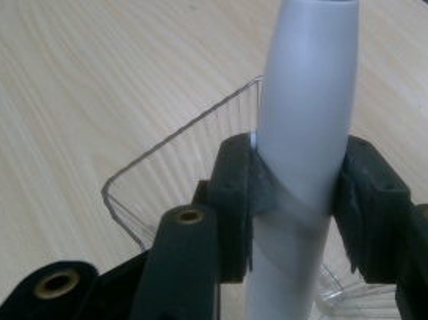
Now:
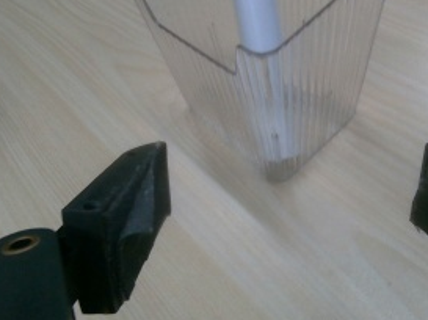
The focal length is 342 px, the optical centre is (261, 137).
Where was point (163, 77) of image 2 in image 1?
[145, 188]
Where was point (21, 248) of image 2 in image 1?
on the gripper
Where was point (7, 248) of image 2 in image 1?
on the gripper
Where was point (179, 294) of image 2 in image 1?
out of view
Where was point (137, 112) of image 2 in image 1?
[108, 235]
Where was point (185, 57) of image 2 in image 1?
hidden
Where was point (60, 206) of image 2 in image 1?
out of view
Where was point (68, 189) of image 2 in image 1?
out of view
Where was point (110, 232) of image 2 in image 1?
on the gripper
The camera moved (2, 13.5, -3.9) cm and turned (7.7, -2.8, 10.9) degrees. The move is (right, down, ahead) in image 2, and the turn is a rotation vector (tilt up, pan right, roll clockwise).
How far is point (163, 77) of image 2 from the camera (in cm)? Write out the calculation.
Same point in image 1: (145, 188)
Lens distortion: small
With the camera's turn undone = (145, 188) rotated by (-7.7, 2.8, -10.9) degrees = (176, 255)
Parallax in y = 255 − 77 = 178 px
Pixels from centre = 255 − 137 = 118 px
Depth = (focal length × move down − pixels from centre × move ahead) ÷ parallax = (342 × 13.5 − 118 × (-3.9)) ÷ 178 = (4617 − (-460.2)) ÷ 178 = 5077.2 ÷ 178 = 28.5 cm
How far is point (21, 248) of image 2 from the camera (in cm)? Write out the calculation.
Same point in image 1: it moves with the camera, so can't triangulate
Depth ≈ 6.2 cm
